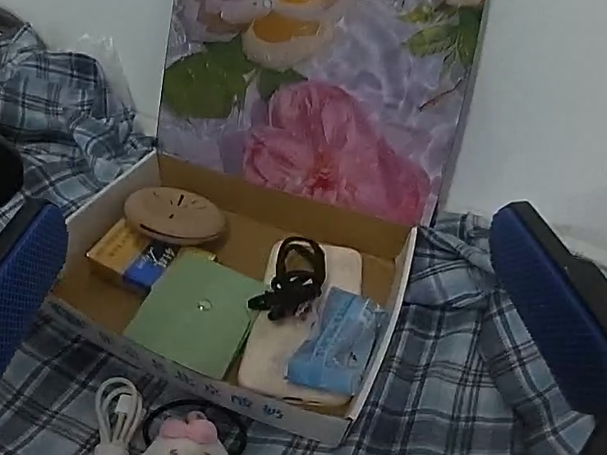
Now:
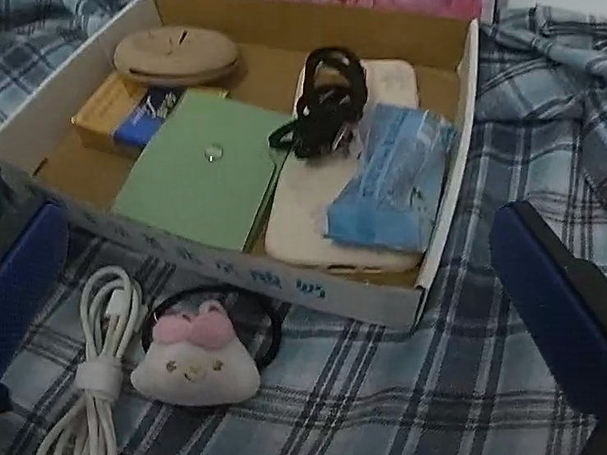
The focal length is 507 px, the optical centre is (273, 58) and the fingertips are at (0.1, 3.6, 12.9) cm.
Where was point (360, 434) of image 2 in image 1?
out of view
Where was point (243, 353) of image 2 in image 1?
[222, 449]
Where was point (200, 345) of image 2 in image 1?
[194, 440]
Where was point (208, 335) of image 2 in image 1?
[200, 435]
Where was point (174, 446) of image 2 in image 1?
out of view
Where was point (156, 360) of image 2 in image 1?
[161, 448]
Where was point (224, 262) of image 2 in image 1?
[212, 387]
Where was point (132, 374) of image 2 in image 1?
out of view
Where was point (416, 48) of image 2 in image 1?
[366, 241]
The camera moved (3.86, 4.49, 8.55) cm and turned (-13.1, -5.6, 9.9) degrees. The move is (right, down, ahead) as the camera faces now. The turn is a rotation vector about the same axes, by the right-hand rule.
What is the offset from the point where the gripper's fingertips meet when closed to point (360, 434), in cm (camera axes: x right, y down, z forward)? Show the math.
In image 1: out of view, so can't triangulate
Estimated depth: about 15.1 cm
Right of the camera: about 3.3 cm
Down from the camera: about 14.3 cm
Offset = (right, down, depth) - fingertips = (3.3, 14.3, 15.1) - (0.1, 3.6, 12.9) = (3.2, 10.7, 2.2) cm
Between the fingers? no
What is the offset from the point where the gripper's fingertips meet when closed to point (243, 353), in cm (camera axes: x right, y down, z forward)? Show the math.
In image 1: (222, 449)
Lens distortion: too large to triangulate
Estimated depth: about 17.0 cm
Right of the camera: about -1.1 cm
Down from the camera: about 11.3 cm
Offset = (right, down, depth) - fingertips = (-1.1, 11.3, 17.0) - (0.1, 3.6, 12.9) = (-1.2, 7.7, 4.1) cm
Between the fingers? no
